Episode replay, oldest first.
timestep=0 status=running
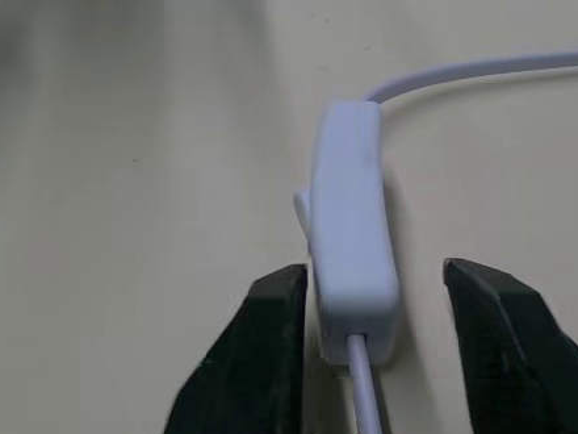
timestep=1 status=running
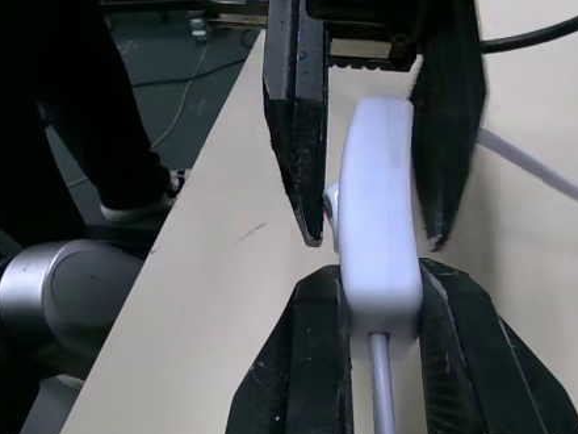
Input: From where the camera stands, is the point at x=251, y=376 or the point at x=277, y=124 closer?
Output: the point at x=251, y=376
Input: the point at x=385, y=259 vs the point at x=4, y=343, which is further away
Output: the point at x=4, y=343
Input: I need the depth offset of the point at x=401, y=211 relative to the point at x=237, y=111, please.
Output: approximately -7.8 inches
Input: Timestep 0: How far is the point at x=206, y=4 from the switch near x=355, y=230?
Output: approximately 5.7 inches
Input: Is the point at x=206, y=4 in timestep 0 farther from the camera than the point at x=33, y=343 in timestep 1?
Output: nope
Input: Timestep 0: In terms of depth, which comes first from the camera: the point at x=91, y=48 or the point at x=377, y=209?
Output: the point at x=377, y=209
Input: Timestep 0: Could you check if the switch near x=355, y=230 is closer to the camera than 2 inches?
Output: nope
